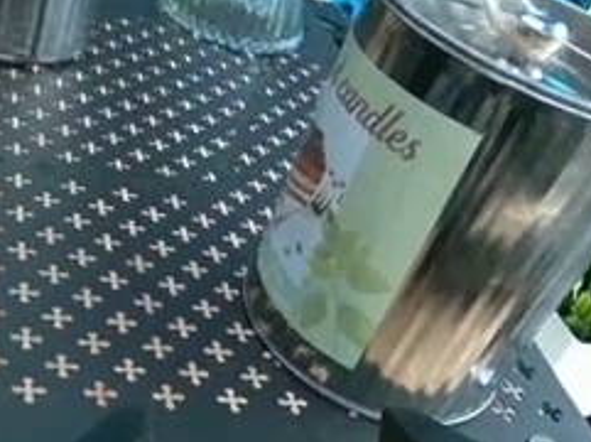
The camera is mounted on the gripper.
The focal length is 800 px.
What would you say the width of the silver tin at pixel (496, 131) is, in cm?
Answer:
6.6 cm
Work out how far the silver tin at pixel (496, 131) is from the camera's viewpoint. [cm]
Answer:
15.1 cm
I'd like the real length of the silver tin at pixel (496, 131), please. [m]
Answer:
0.114 m
